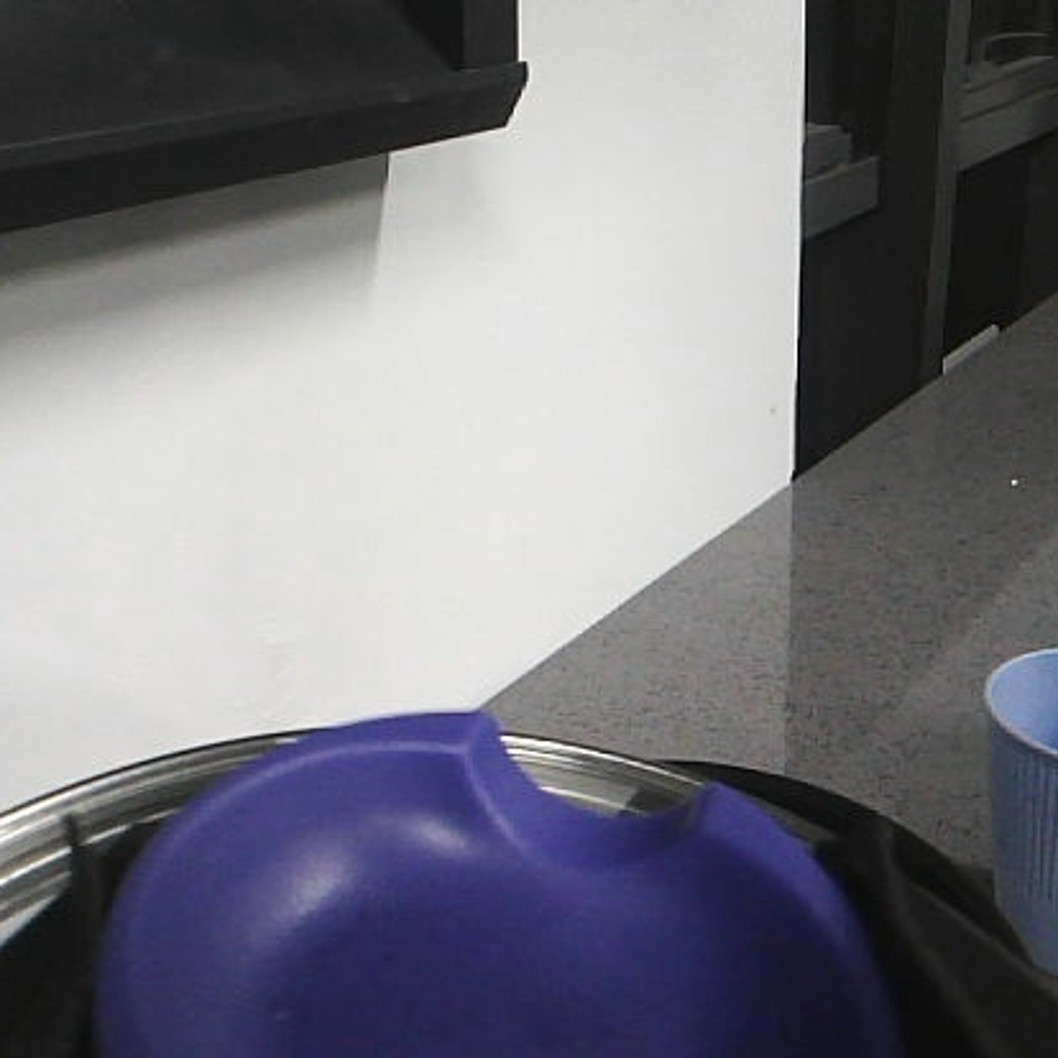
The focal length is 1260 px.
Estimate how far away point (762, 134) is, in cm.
76.7
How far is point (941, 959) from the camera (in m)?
0.080
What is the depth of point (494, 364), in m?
0.619
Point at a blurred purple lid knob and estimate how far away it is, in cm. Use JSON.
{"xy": [489, 995], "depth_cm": 8.6}
